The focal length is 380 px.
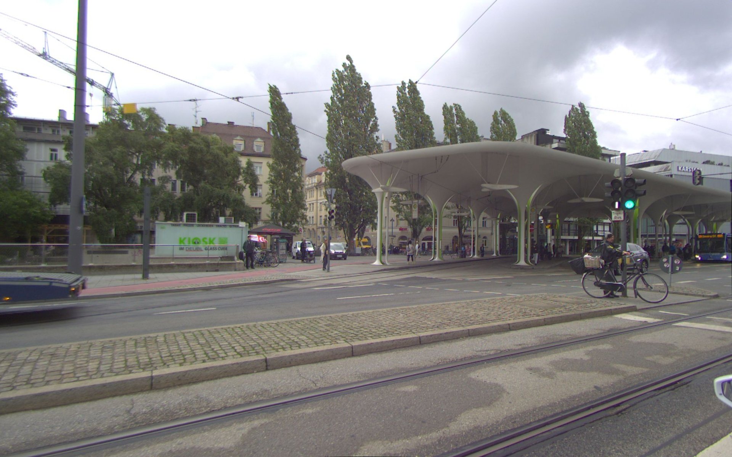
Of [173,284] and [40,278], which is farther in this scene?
[173,284]

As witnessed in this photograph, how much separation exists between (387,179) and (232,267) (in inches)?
434

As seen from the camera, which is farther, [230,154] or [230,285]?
[230,154]

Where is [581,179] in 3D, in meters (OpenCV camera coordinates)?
(19.85, -4.67, 34.96)

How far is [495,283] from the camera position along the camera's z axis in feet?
43.2

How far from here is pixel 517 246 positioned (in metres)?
28.1

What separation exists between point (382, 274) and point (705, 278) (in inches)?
514

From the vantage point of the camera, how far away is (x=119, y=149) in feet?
138

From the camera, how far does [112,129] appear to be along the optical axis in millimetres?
43045

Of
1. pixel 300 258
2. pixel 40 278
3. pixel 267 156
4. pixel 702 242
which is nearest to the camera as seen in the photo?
pixel 40 278

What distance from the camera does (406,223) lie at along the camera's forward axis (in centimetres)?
6718

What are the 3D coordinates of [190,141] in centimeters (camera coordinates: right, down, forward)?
(-2065, -999, 4343)

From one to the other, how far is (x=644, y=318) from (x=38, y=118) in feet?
229

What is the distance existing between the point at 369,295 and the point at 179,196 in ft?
143

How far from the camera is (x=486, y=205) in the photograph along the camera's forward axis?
180 ft

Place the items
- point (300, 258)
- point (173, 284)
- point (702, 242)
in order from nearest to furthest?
1. point (173, 284)
2. point (300, 258)
3. point (702, 242)

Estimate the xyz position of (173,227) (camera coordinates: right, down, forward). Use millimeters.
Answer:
(-12962, -204, 24860)

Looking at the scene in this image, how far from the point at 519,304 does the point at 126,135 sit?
160 ft

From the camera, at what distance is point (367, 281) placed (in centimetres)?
1373

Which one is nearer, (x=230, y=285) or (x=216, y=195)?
(x=230, y=285)

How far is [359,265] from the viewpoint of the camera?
22155 mm

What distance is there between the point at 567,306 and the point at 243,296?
770 centimetres

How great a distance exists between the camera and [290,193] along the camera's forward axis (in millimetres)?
53743
